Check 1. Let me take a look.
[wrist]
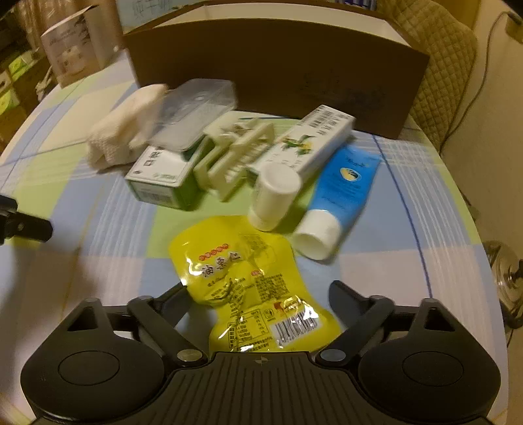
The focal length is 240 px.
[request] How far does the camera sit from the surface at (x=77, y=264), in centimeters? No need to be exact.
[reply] 17
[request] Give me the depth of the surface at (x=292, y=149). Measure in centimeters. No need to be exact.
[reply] 19
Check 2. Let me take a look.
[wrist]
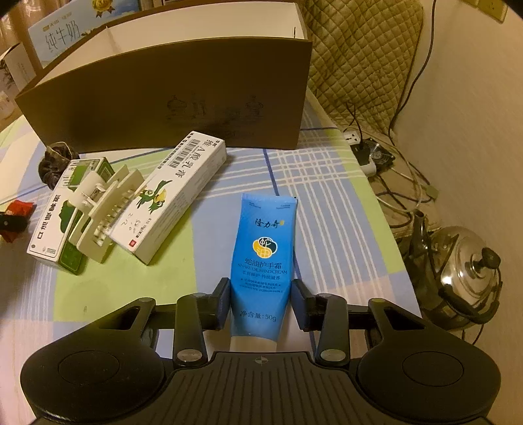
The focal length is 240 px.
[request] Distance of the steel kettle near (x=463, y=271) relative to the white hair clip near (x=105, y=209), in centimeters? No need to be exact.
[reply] 51
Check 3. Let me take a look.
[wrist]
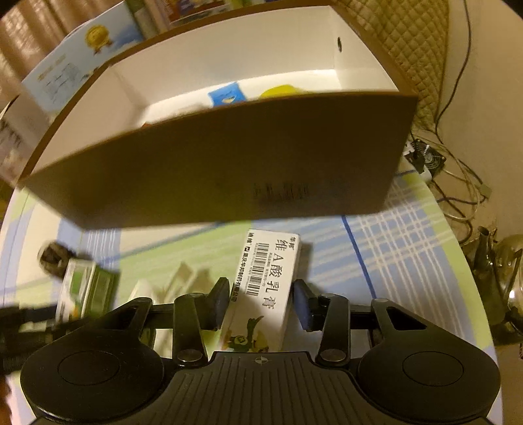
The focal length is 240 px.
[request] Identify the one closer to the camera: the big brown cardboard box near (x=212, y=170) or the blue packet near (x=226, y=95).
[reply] big brown cardboard box
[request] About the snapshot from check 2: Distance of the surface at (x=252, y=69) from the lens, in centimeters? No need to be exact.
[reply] 15
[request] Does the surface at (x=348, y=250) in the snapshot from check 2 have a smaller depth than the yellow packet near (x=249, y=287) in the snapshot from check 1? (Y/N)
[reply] N
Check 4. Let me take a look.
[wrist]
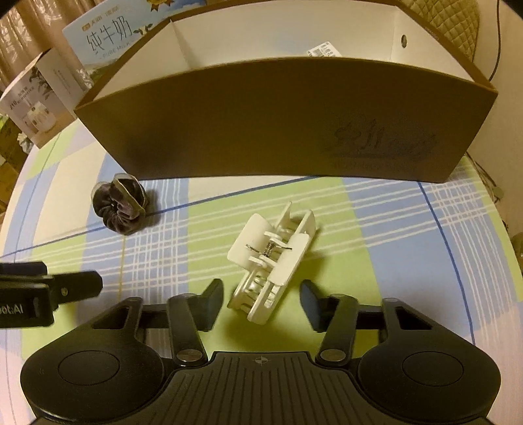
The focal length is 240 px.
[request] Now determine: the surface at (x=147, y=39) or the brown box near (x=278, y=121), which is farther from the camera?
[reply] surface at (x=147, y=39)
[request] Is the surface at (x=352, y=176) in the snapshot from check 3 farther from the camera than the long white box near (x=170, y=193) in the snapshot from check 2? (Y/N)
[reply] N
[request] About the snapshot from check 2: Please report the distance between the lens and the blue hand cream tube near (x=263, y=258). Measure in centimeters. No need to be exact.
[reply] 13
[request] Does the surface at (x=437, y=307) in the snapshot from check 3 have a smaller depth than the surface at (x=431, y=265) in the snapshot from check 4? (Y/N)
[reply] Y
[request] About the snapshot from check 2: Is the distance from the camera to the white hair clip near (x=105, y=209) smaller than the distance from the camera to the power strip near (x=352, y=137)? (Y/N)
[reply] Y
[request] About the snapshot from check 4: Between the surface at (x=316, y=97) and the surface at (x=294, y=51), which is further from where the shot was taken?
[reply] surface at (x=294, y=51)
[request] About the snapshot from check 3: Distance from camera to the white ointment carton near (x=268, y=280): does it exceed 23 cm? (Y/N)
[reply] N
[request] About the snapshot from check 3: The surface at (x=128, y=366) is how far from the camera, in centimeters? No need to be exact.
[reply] 5
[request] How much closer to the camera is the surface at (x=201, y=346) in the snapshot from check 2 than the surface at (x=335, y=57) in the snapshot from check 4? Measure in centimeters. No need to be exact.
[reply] 4
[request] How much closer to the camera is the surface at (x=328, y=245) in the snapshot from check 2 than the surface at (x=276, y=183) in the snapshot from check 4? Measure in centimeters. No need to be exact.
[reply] 3
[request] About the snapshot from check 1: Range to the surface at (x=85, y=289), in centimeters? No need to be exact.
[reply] 16
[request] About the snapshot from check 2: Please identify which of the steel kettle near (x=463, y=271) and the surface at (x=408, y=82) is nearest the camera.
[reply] steel kettle near (x=463, y=271)
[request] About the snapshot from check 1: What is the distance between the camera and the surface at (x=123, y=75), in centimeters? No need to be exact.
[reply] 36
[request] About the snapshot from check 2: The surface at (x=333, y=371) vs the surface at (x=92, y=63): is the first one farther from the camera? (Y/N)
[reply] N
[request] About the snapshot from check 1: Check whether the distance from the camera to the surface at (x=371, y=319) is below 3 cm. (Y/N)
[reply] N
